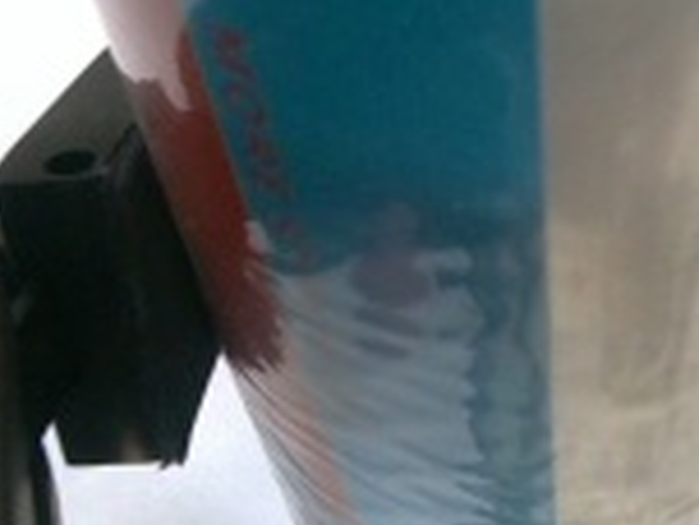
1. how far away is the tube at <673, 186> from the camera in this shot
That's 52mm.
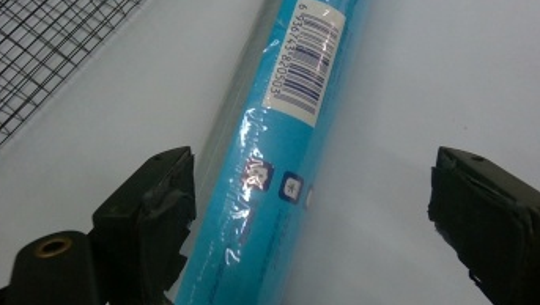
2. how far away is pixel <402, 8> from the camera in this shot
That's 215mm.
